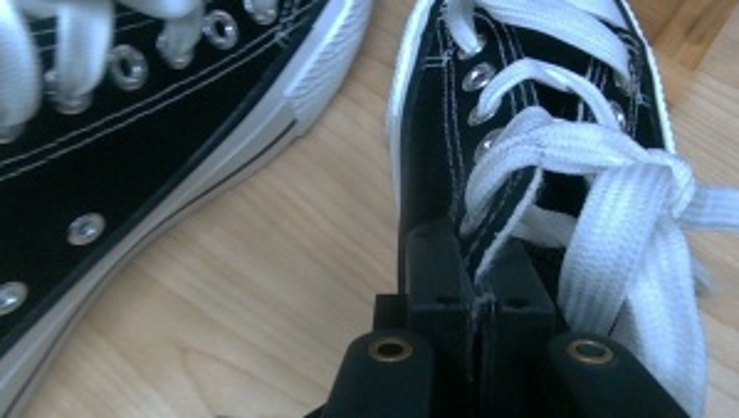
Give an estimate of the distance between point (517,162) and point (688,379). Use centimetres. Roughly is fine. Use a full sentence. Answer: The vector from point (517,162) to point (688,379) has a length of 5 centimetres.
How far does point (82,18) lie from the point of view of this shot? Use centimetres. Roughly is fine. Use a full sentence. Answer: The distance from the camera to point (82,18) is 12 centimetres.
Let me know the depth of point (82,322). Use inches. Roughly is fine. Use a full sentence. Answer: The camera is separated from point (82,322) by 6 inches.
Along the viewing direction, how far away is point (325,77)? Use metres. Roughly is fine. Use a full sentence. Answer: Point (325,77) lies at roughly 0.18 metres from the camera.
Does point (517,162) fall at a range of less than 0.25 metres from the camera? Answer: yes
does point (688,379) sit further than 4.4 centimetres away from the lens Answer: yes
